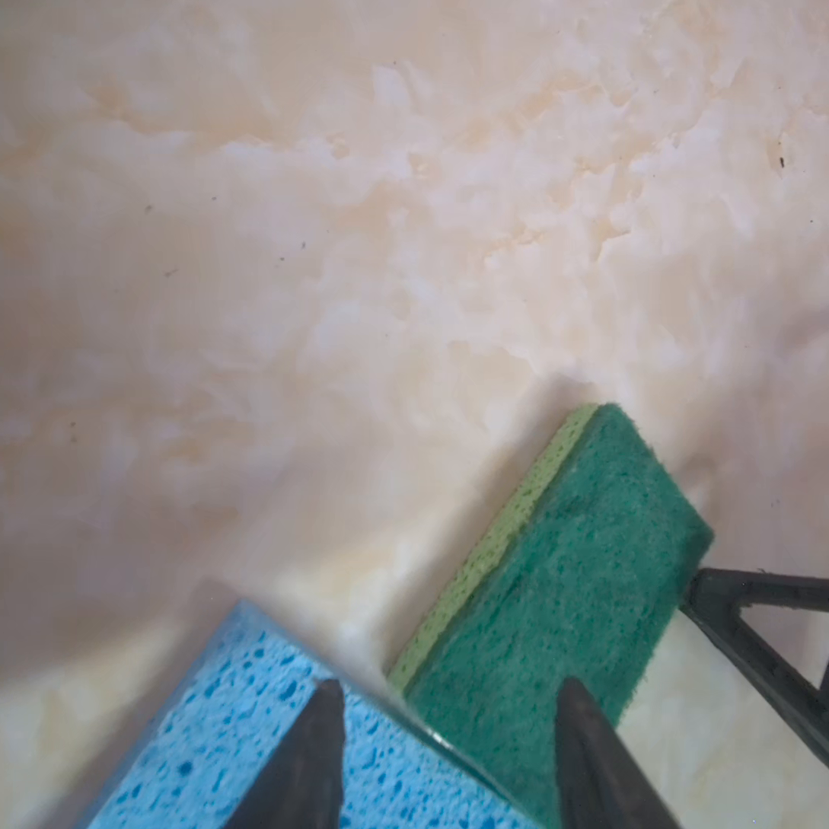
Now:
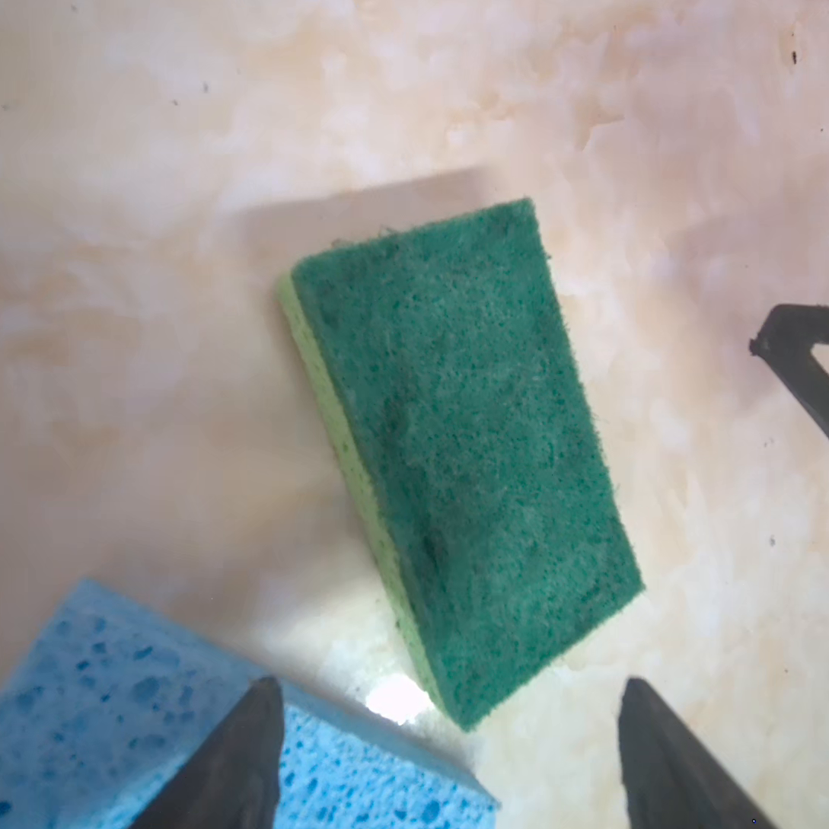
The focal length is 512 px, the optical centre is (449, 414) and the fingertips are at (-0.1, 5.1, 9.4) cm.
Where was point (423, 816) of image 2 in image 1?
out of view
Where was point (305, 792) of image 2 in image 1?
[392, 792]
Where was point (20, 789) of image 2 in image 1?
[201, 756]
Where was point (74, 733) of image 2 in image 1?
[237, 718]
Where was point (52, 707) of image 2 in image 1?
[224, 695]
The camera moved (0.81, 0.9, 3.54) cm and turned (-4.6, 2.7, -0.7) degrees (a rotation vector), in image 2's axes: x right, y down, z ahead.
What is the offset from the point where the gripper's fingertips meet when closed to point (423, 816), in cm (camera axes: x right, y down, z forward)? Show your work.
In image 1: out of view, so can't triangulate
Depth ≈ 13.2 cm
Right of the camera ≈ -0.7 cm
Down from the camera ≈ 9.7 cm
From the fingertips = (right, down, depth) − fingertips = (-0.7, 9.7, 13.2) − (-0.1, 5.1, 9.4) = (-0.6, 4.6, 3.8) cm
Between the fingers? no
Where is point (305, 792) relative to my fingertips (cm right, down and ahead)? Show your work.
In image 1: (392, 792)
Lens distortion: small
Without the rotation = (392, 792) rotated by (4.6, -2.7, 0.7) degrees = (367, 733)
Shift in x = 367 − 305 = 62 px
Pixels from centre = 367 − 449 = -82 px
Depth = (focal length × move right − pixels from centre × move ahead) ÷ shift = (512 × 0.81 − (-82) × 3.54) ÷ 62 = (414.72 − (-290.28)) ÷ 62 = 705 ÷ 62 = 11.4 cm
Right of the camera ≈ -3.2 cm
Down from the camera ≈ 7.9 cm
From the fingertips = (right, down, depth) − fingertips = (-3.2, 7.9, 11.4) − (-0.1, 5.1, 9.4) = (-3.1, 2.8, 2.0) cm
Between the fingers? no
